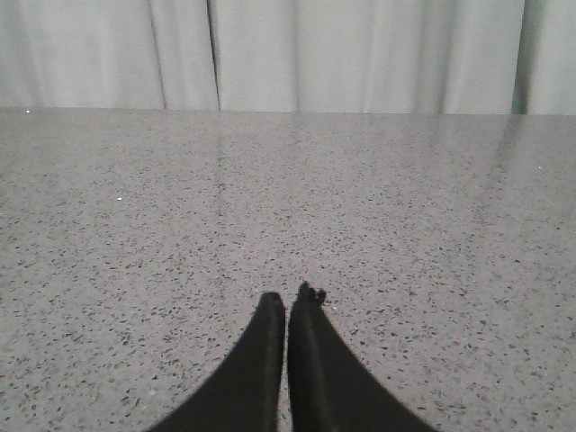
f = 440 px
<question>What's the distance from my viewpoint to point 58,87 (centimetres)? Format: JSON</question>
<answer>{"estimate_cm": 58.0}</answer>
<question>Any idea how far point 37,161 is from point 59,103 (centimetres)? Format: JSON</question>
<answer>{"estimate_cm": 19.7}</answer>
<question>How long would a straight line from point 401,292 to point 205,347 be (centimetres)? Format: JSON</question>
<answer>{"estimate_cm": 11.3}</answer>
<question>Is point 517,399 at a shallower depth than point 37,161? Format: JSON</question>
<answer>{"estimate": true}</answer>
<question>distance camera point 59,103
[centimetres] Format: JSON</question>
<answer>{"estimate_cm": 59.1}</answer>
